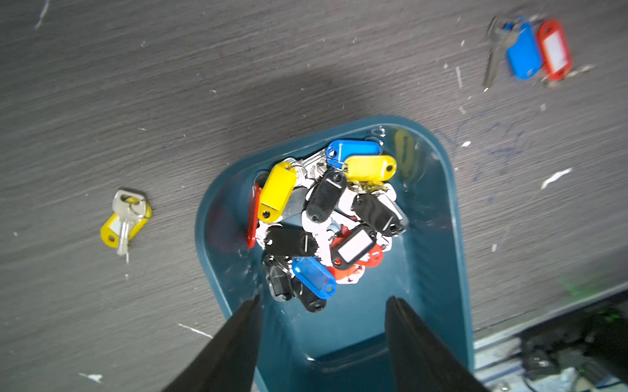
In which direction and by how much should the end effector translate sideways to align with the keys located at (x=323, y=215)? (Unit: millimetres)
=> 5 to the right
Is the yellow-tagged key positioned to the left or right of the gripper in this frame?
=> left
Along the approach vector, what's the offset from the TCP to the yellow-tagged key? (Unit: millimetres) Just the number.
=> 88
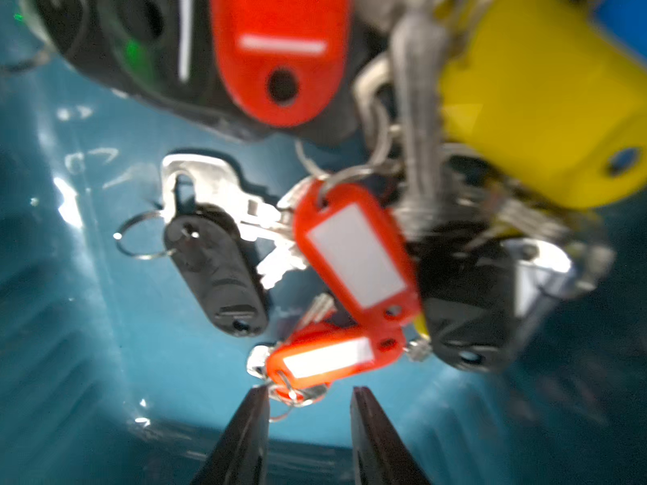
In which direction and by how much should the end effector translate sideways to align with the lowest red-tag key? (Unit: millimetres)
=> 3 to the right
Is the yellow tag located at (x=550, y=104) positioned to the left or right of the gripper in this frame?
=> right
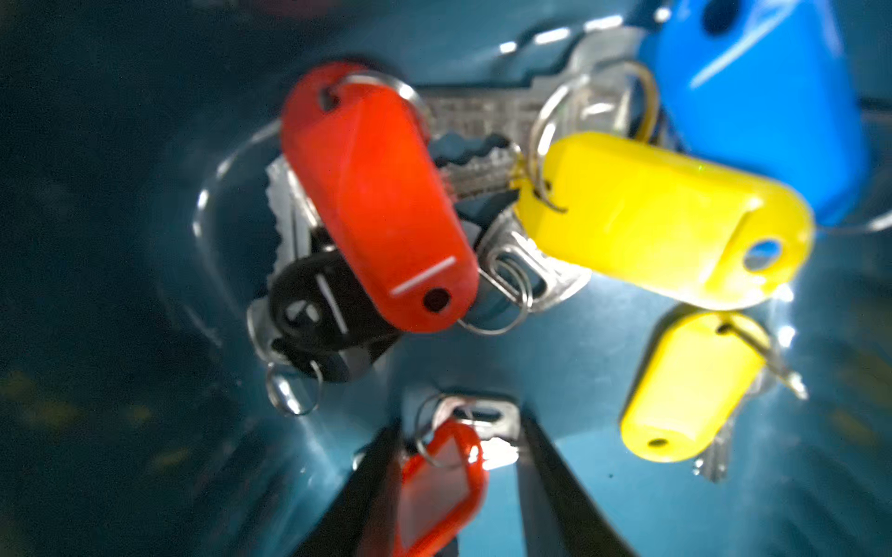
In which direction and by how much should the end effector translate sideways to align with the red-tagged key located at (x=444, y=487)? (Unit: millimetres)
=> 2 to the left
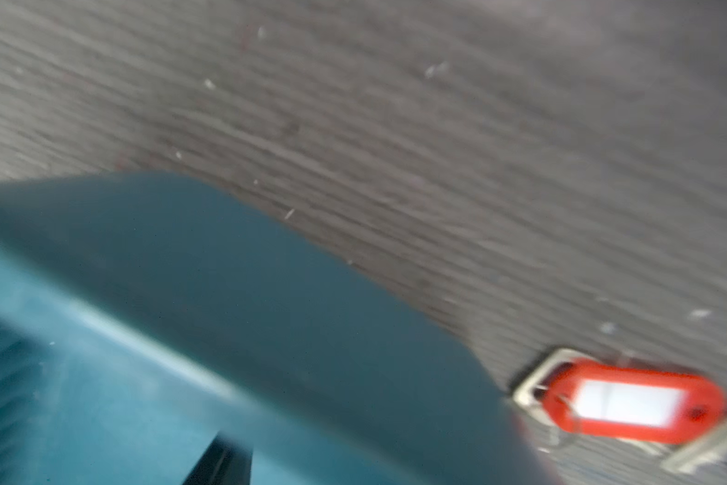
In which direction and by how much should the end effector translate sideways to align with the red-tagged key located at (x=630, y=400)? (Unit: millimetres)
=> 88 to the right
